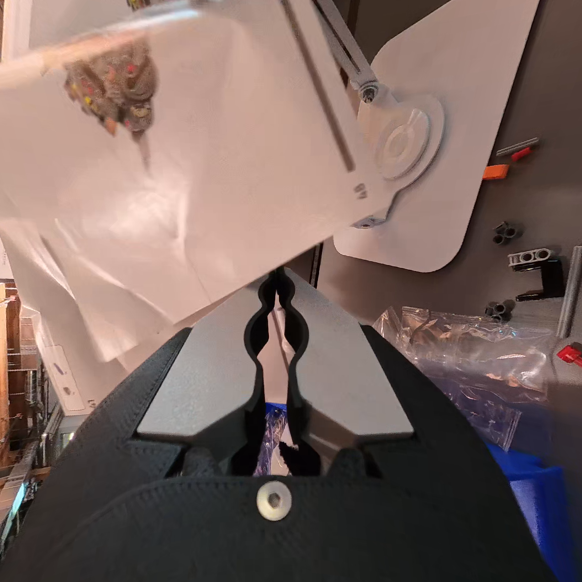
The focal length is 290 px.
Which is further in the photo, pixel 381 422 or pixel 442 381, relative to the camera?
pixel 442 381

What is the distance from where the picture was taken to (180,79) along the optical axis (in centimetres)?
12.9

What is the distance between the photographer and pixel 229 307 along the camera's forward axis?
0.103m

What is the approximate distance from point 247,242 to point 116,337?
0.127m

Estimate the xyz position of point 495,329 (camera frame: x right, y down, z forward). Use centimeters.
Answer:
(14.5, 2.8, 21.2)

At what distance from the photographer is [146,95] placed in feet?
0.454

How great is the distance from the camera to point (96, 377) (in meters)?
0.204

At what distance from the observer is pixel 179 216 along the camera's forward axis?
0.147m

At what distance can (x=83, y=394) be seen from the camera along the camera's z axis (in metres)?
0.207

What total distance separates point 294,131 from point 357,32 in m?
0.371

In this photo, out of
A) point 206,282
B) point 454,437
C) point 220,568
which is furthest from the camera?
point 206,282

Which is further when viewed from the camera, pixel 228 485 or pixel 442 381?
pixel 442 381

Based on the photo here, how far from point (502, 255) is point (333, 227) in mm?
169

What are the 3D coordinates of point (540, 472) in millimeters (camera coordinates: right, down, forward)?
(125, 92, 148)

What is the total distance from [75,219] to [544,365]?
1.014 feet

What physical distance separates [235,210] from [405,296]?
0.208 metres

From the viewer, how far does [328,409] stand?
0.223 feet

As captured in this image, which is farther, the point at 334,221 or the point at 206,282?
the point at 206,282

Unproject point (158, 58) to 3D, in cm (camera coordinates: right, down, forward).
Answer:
(-6.0, -10.4, 13.0)

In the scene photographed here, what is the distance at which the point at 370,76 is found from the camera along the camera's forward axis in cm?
29.8

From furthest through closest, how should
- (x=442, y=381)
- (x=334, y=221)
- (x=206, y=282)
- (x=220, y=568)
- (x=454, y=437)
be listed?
(x=442, y=381)
(x=206, y=282)
(x=334, y=221)
(x=454, y=437)
(x=220, y=568)

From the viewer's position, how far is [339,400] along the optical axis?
0.071 meters

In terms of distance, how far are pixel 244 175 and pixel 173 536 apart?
0.122 meters
